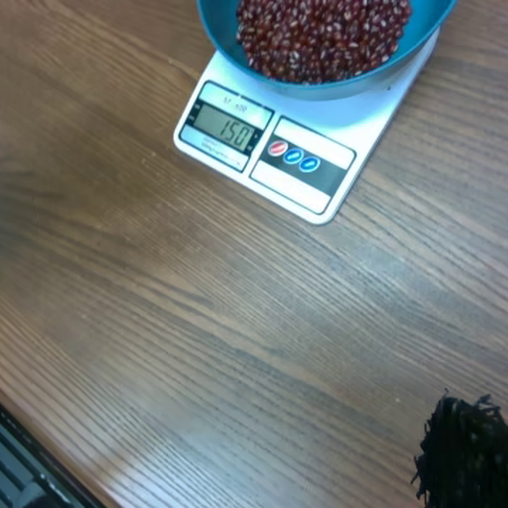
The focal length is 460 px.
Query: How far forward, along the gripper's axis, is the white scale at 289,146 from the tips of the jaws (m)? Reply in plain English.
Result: The white scale at 289,146: 0.292 m.
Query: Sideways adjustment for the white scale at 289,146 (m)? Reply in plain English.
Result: Just about 0.062 m right.
